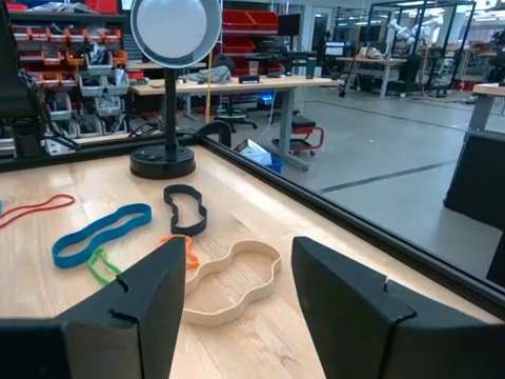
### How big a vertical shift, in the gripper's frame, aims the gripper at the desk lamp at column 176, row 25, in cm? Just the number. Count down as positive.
-10.3

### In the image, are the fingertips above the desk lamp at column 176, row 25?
no

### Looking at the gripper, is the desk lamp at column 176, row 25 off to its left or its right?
left

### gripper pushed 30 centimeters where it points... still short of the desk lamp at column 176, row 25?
yes

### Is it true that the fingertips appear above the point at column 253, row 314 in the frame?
yes

